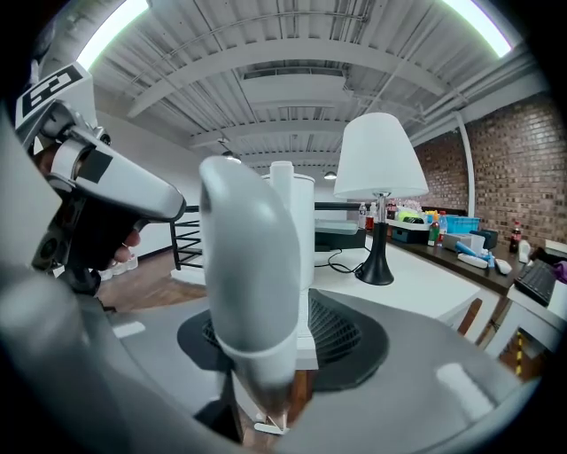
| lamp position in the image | (376, 176) |
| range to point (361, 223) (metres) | 1.02 |
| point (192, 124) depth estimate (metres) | 2.41 |
